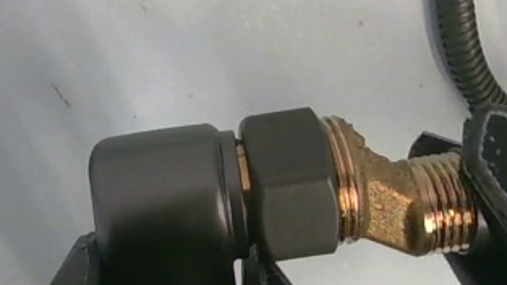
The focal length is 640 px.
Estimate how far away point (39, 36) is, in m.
0.20
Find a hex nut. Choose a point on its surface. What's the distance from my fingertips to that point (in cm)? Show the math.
Where the fingertips would meet: pixel (182, 244), depth ~ 14.9 cm
Hex nut: pixel (293, 204), depth ~ 11.5 cm
Ahead = object depth - fingertip depth = 11.5 - 14.9 = -3.4 cm
Right of the fingertips ~ 2.1 cm
Down from the fingertips ~ -1.1 cm
Straight-line distance = sqrt(ahead**2 + right**2 + down**2) = sqrt((-3.4)**2 + 2.1**2 + (-1.1)**2) = 4.1 cm
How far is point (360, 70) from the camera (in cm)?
24.7
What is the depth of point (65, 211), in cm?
22.3
